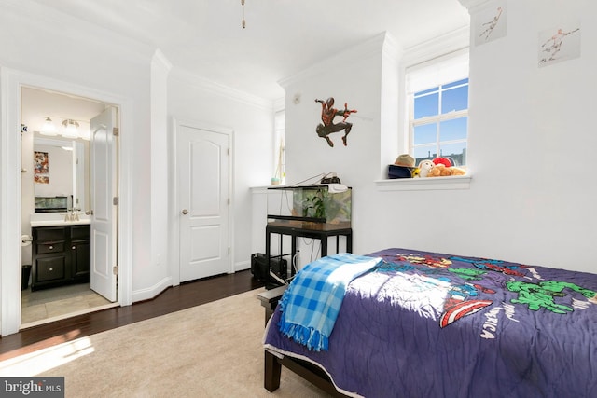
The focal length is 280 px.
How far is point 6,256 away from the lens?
2221mm

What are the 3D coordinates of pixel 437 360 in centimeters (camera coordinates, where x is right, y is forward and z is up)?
(51, 102, -59)

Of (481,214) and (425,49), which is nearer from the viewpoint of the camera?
(481,214)

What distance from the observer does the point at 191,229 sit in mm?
3746

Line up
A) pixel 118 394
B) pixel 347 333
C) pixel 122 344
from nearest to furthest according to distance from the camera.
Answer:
pixel 347 333, pixel 118 394, pixel 122 344

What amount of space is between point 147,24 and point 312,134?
6.51ft

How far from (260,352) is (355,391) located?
100cm

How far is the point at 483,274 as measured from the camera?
163 cm

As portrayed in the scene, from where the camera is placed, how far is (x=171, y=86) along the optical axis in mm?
3500

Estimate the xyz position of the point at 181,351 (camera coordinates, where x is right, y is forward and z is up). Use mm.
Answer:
(-834, 2006, -1090)

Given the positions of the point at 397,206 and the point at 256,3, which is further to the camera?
the point at 397,206

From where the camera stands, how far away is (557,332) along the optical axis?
0.91 meters

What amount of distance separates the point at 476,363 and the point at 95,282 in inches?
149

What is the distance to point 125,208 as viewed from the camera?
286cm

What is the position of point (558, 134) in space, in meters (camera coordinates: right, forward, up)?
(1.78, 1.93, 0.44)

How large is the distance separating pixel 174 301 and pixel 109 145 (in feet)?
5.78

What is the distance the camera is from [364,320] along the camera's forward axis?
1.24 metres

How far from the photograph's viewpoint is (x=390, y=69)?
296 cm

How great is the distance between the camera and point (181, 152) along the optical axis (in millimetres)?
3611

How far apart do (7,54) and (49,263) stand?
2.32 m

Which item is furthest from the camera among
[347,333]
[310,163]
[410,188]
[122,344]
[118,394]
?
[310,163]

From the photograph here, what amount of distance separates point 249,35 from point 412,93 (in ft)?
5.93

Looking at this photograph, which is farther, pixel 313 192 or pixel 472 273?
pixel 313 192
